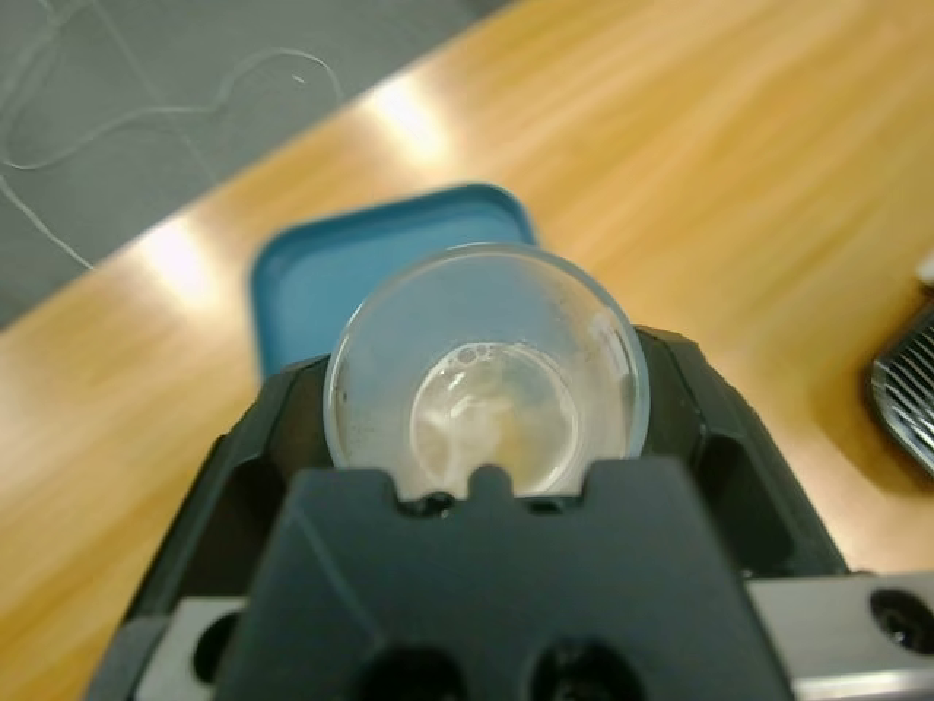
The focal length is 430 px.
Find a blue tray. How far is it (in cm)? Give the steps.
Pixel: (315, 270)
Edges: (254, 319), (502, 188)
Span in the image = sqrt((502 - 254)^2 + (319 - 188)^2) = 280 px
Actual span ≈ 16.4 cm
Distance from the camera = focal length * actual span / span in the image = 430 * 16.4 / 280 = 25.2 cm
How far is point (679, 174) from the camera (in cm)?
27.1
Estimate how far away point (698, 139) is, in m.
0.278
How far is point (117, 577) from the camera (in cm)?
22.2
